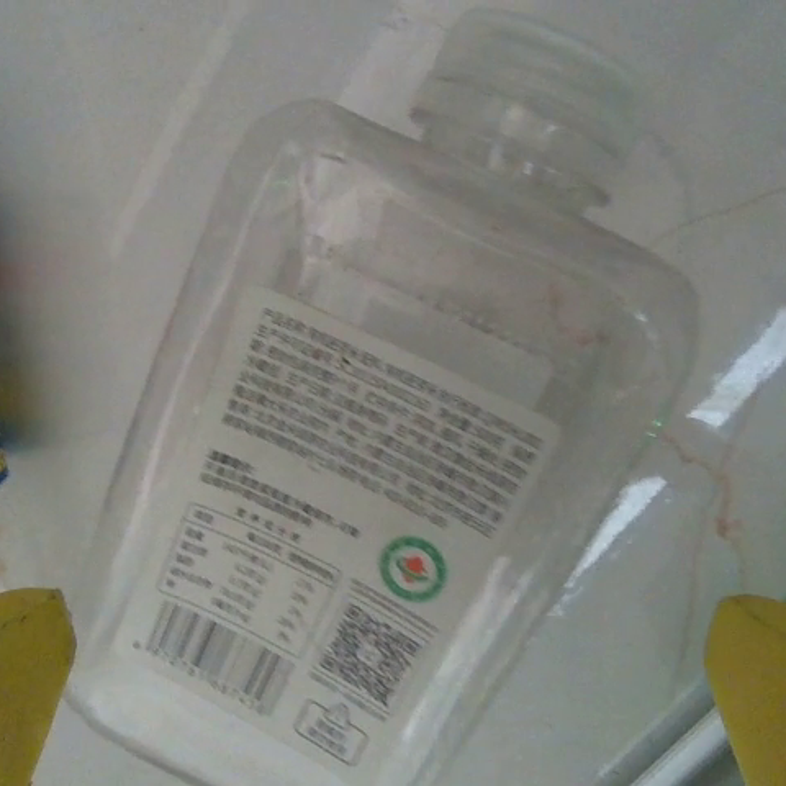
estimated width of the white printed label ... 0.059 m
camera-to-white printed label distance ... 0.116 m
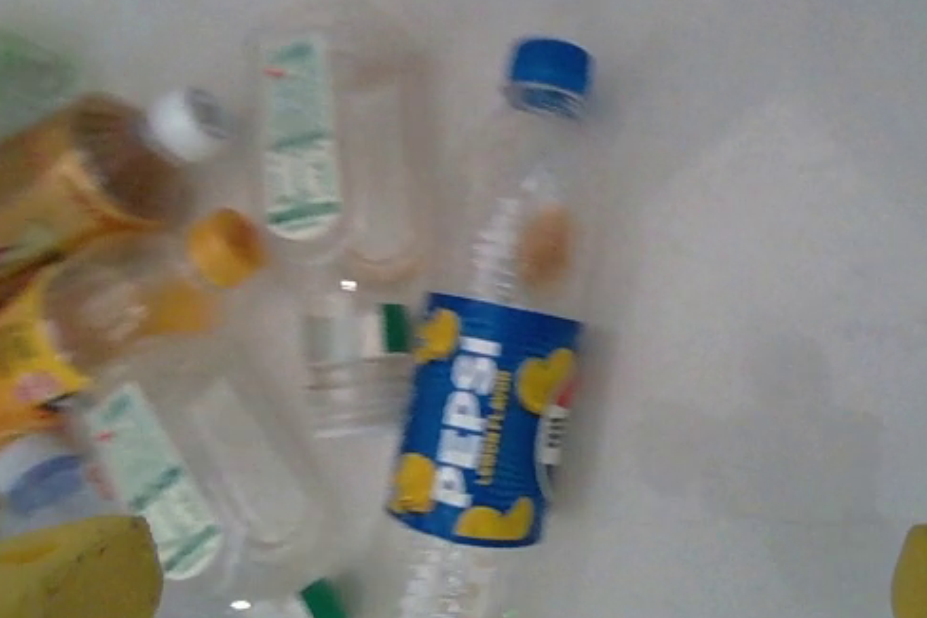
camera-to-white printed label located at (145, 470) distance ... 0.279 m
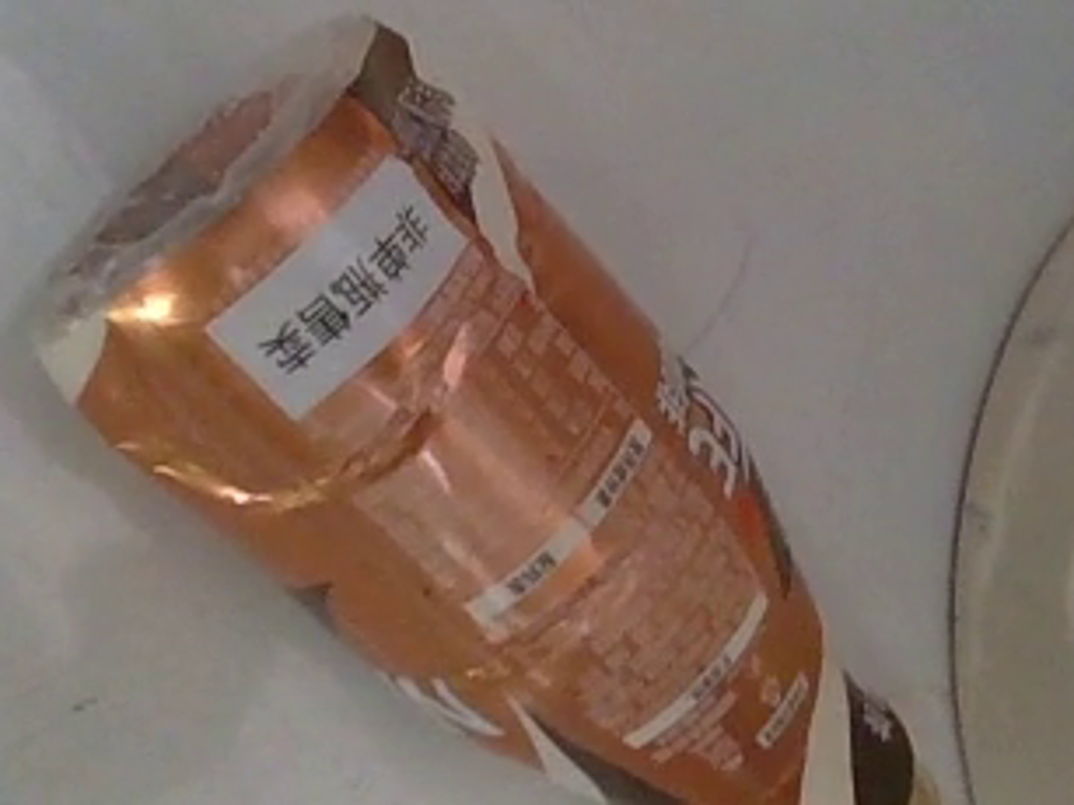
camera-to-white label located at (309, 327) distance ... 0.141 m
